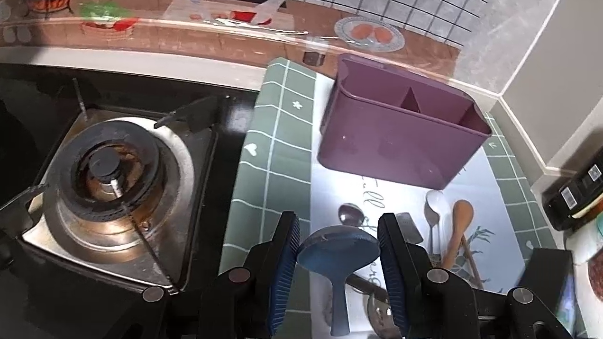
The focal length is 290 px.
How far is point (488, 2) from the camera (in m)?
0.399
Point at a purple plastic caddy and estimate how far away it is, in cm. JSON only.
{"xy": [395, 124], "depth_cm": 29.3}
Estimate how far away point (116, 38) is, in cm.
36.4
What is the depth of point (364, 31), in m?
0.434
